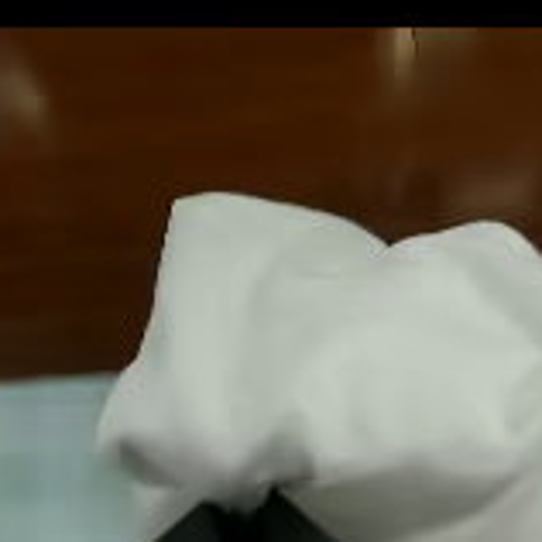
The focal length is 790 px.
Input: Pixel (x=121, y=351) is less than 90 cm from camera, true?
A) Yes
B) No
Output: A
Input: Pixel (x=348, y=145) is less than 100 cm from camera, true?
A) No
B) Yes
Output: B
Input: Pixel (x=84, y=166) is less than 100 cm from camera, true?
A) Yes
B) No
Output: A
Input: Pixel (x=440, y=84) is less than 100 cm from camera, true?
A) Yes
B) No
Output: A
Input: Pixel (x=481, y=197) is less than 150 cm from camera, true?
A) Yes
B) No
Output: A
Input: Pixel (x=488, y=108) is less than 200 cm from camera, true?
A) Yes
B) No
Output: A
